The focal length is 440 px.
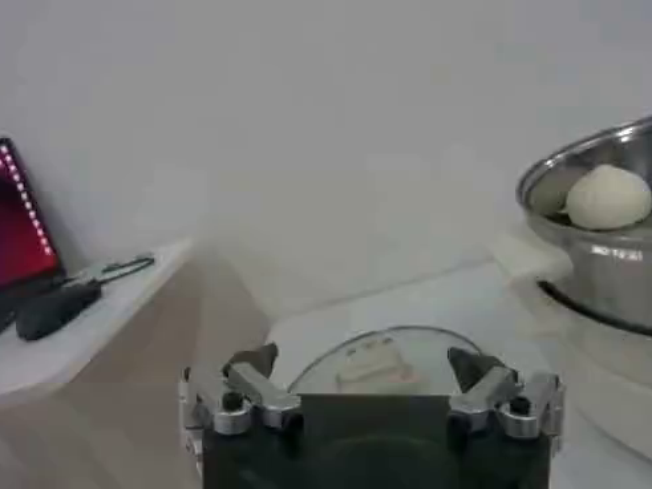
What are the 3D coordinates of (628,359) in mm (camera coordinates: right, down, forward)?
(228, 86, 319)

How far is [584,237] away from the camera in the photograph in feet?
0.974

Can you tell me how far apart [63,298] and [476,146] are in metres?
0.630

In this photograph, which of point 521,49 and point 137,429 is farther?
point 137,429

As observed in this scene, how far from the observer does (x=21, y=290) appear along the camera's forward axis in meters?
0.787

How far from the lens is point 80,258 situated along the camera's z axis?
0.846 m

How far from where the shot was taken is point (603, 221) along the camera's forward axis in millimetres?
418

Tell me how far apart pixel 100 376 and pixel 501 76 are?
964mm

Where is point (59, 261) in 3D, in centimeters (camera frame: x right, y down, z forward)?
(-48.3, 3.0, 80.9)

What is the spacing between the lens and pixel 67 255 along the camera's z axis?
0.846 m

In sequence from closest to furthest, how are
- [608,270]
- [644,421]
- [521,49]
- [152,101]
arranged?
1. [608,270]
2. [644,421]
3. [521,49]
4. [152,101]

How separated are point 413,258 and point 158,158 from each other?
0.472 m

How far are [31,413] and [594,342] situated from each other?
1.148 m

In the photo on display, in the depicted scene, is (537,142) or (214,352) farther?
(214,352)

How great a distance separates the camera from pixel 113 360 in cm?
93.0

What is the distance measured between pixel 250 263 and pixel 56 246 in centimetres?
36.9

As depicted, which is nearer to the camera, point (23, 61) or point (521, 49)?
point (521, 49)

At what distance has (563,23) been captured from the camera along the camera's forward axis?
1.945 feet

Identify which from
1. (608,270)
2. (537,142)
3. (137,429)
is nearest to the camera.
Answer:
(608,270)

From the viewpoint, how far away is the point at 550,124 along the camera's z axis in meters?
0.649

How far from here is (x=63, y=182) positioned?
0.796 meters

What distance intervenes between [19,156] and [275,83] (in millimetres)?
481

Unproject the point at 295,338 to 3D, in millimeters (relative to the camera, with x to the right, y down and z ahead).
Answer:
(-51, 161, 755)
